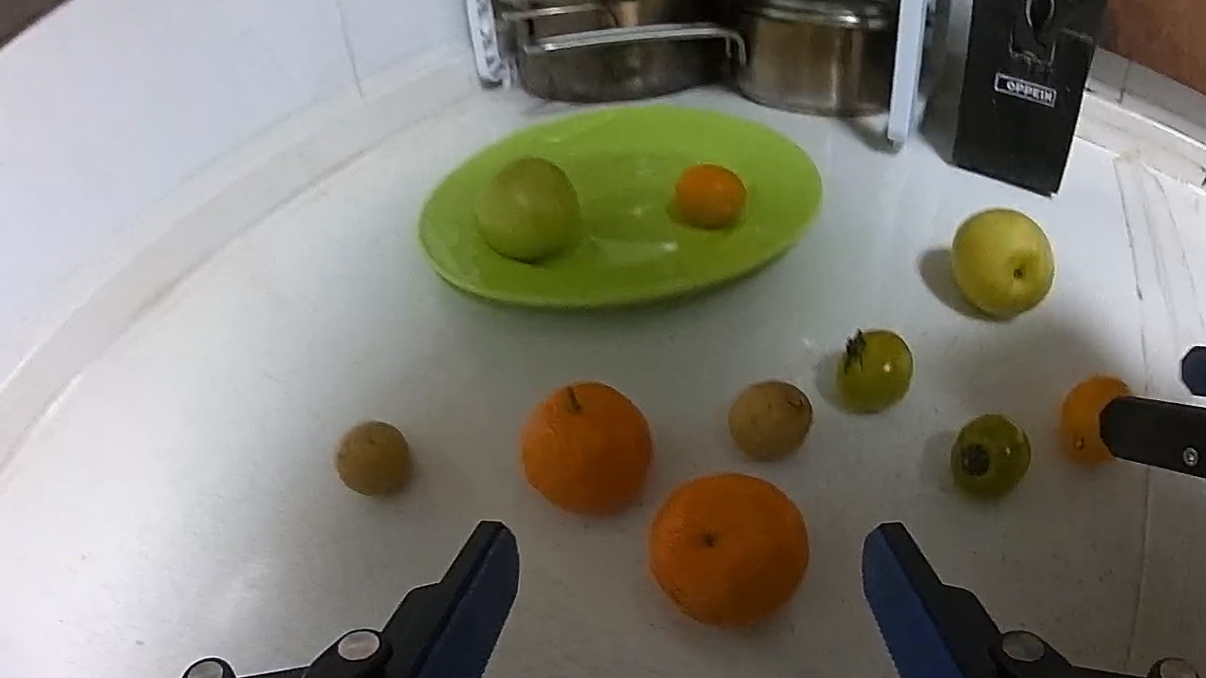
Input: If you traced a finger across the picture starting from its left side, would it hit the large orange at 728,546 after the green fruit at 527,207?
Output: yes
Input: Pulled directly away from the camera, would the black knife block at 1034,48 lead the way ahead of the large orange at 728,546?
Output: yes
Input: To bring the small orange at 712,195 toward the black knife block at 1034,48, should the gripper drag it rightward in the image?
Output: yes
